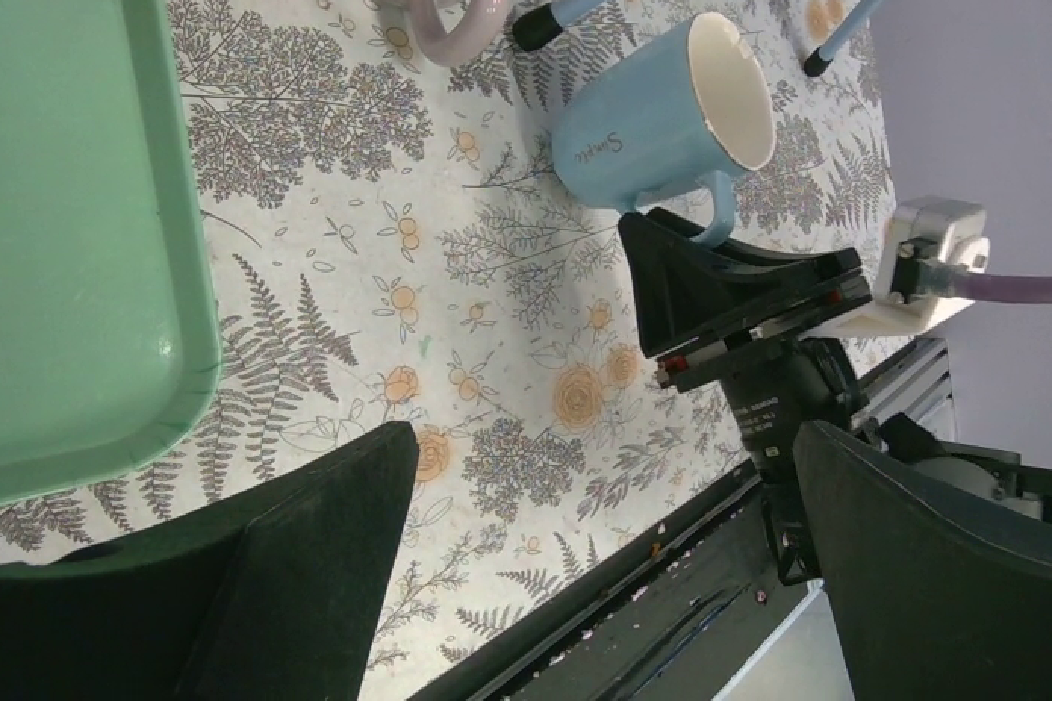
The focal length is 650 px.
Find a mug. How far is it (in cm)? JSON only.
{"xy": [656, 126], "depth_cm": 32.1}
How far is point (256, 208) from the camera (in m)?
0.284
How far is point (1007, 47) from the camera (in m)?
0.650
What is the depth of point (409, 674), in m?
0.332
